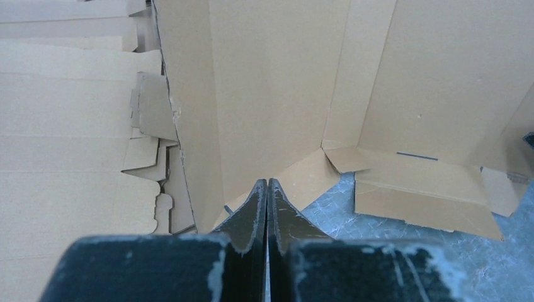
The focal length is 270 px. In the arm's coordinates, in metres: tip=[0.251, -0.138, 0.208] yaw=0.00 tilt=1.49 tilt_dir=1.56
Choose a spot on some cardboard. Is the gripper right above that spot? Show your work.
Cardboard: pixel (110, 33)
Spot straight below the gripper: (246, 262)
Offset right in the picture ≈ -0.232 m
Offset up in the picture ≈ 0.329 m
Picture right, in the arm's axes = (cos(yaw), sin(yaw)) = (cos(0.00), sin(0.00)) = (1.000, 0.000)
Picture up, in the arm's axes = (-sin(yaw), cos(yaw)) = (0.000, 1.000)
Move = offset right × picture right + offset up × picture up = -0.232 × (1.000, 0.000) + 0.329 × (0.000, 1.000) = (-0.232, 0.329) m
Target = tip + move = (0.251, -0.138) + (-0.232, 0.329) = (0.019, 0.191) m
Length of the move = √((-0.232)² + 0.329²) = 0.403 m
Lined up (within 0.02 m)? 0.403 ≥ 0.02, so no
